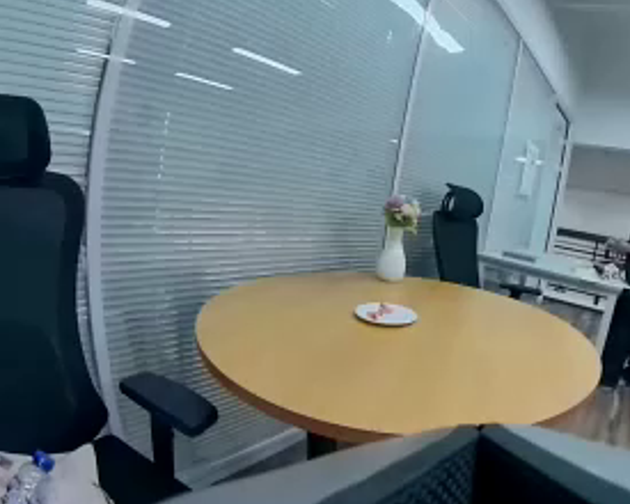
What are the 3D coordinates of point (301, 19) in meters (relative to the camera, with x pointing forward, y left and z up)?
(1.036, 0.093, 0.733)

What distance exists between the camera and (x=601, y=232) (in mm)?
3075

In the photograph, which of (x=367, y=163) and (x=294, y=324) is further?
(x=367, y=163)

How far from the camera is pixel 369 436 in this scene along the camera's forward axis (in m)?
0.417

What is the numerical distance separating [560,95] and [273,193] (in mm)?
2989

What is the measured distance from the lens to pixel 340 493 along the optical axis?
0.067 metres

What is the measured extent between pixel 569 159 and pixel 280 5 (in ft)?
11.825

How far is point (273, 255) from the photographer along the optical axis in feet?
3.946

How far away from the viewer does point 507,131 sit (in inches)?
79.62

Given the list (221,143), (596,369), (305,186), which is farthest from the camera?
(305,186)

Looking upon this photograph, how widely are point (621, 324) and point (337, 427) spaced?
207.4 cm

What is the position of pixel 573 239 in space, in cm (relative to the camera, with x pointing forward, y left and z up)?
(321.5, -292.9, 14.5)

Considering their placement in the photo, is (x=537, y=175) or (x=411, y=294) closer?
(x=411, y=294)

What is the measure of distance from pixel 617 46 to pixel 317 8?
349.0cm

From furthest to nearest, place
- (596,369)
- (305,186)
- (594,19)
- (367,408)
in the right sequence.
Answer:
(594,19), (305,186), (596,369), (367,408)

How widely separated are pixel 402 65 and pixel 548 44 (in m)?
1.960

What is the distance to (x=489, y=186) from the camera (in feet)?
6.615

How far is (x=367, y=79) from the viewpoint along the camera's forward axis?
1.245 m

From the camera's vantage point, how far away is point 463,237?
1601mm

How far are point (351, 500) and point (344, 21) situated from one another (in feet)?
4.477

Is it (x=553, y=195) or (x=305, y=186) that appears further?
(x=553, y=195)

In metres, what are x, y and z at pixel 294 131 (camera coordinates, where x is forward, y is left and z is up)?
(1.137, 0.080, 0.384)

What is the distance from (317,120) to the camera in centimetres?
117.4
